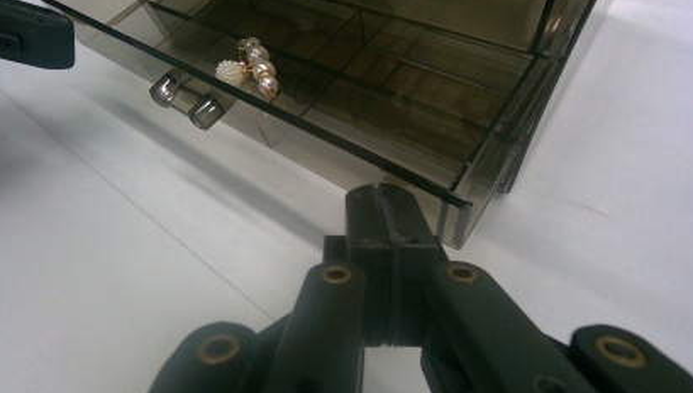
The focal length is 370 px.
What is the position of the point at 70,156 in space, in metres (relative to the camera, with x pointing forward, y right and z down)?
(0.214, -0.164, -0.024)

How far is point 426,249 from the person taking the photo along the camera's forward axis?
0.078 metres

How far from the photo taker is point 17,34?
0.158 m

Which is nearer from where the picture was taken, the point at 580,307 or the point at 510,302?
the point at 510,302

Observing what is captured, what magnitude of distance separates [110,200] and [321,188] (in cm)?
11.5

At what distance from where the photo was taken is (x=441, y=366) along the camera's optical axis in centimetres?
6.8

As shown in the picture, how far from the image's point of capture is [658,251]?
138mm

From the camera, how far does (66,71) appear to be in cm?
25.6

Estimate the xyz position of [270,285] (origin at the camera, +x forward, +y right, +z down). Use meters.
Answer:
(0.157, -0.033, 0.038)

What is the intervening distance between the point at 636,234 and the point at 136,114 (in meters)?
0.262

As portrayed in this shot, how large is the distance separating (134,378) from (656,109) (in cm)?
25.4

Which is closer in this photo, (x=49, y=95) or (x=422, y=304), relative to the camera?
(x=422, y=304)

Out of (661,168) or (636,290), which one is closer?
(636,290)

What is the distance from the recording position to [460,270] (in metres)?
0.074

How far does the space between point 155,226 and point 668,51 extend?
0.878 ft

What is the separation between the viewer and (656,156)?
156mm

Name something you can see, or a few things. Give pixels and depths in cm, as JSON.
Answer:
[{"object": "drawer", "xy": [392, 85], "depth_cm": 19.4}, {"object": "pearls", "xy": [251, 63], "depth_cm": 16.2}]

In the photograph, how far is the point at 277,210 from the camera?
17.4 centimetres
